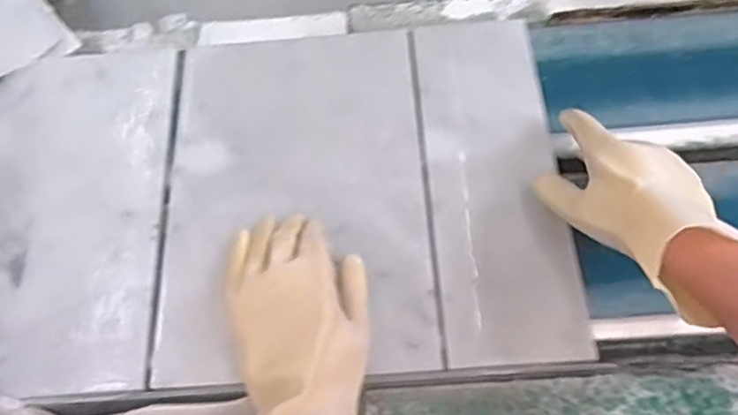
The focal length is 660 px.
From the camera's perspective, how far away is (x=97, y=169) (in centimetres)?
54.3

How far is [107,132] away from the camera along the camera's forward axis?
0.56 meters

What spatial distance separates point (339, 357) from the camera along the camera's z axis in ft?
1.37

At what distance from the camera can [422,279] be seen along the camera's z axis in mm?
478

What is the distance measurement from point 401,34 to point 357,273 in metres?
0.24

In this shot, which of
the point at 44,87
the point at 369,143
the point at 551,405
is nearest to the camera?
the point at 551,405

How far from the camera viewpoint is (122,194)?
0.53 metres

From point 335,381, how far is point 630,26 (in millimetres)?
404

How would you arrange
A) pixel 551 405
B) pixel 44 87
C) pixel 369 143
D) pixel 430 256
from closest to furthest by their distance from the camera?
pixel 551 405
pixel 430 256
pixel 369 143
pixel 44 87

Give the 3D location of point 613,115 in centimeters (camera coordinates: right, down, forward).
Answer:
(20.1, -7.6, 53.9)

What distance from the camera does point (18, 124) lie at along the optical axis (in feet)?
1.87

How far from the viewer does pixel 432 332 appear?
1.509ft

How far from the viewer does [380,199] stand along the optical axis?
0.51m

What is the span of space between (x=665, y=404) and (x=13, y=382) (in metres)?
0.45

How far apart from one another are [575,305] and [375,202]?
16.5 centimetres

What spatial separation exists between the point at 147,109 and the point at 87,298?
0.17m

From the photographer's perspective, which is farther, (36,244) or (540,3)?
(540,3)

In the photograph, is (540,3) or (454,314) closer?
(454,314)

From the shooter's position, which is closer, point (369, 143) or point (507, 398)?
point (507, 398)

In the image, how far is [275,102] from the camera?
0.56 metres

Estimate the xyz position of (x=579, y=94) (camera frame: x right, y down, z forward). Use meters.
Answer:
(0.173, -0.093, 0.539)

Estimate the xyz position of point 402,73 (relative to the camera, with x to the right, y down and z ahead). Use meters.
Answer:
(0.029, -0.114, 0.561)

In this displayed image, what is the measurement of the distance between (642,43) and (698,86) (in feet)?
0.21
